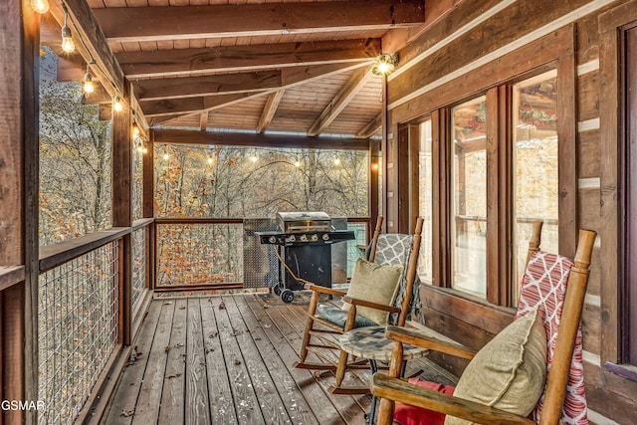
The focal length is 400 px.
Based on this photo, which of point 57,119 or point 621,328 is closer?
point 621,328

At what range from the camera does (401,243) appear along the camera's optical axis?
9.80 ft

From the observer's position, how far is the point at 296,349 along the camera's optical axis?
3434 mm

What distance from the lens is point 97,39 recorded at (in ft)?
7.75

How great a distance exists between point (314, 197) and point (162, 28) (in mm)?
6185

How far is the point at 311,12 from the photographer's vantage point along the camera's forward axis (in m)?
2.92

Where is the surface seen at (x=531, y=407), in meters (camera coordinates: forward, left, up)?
(1.23, -0.66, -0.61)

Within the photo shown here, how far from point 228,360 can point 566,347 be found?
259 cm

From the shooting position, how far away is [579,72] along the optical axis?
73.3 inches

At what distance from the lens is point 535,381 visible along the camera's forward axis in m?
1.23

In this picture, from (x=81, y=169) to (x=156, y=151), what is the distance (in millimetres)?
1637

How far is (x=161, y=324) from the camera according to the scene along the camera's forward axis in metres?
4.20

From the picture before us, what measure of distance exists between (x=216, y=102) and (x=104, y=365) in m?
2.96

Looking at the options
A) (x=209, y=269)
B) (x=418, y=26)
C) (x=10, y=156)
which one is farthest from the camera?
(x=209, y=269)

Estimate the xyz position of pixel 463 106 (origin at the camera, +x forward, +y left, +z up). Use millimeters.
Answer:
(2891, -1059, 779)

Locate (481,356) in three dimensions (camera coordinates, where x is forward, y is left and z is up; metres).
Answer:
(1.37, -0.56, -0.50)

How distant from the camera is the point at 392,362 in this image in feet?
5.49

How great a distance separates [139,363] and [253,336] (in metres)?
1.03

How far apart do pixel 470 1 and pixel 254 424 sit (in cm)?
298

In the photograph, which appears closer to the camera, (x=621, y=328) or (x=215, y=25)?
(x=621, y=328)

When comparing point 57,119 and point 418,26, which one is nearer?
point 418,26

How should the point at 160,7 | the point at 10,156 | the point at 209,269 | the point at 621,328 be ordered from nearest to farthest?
the point at 10,156 → the point at 621,328 → the point at 160,7 → the point at 209,269

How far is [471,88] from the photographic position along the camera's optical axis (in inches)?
103
